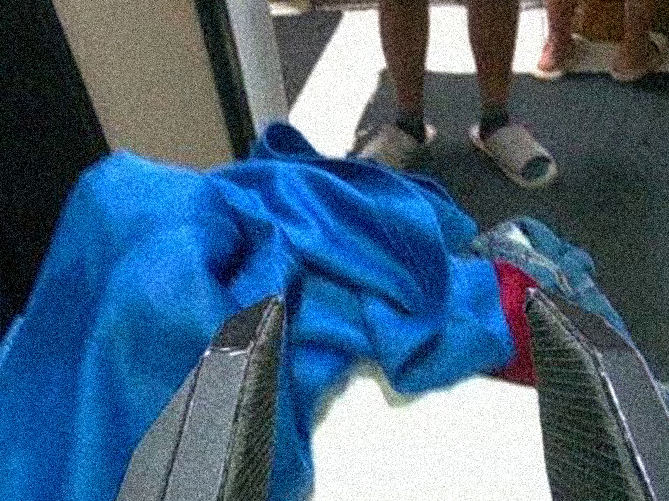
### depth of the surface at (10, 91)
about 32.8 cm

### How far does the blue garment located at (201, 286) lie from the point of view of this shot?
about 19.4 cm

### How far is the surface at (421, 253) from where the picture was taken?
about 24.7 cm

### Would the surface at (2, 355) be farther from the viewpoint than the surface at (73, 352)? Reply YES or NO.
YES

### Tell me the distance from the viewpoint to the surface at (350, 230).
about 25.8 cm

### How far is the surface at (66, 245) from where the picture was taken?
about 25.4 cm

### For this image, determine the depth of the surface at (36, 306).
about 25.6 cm

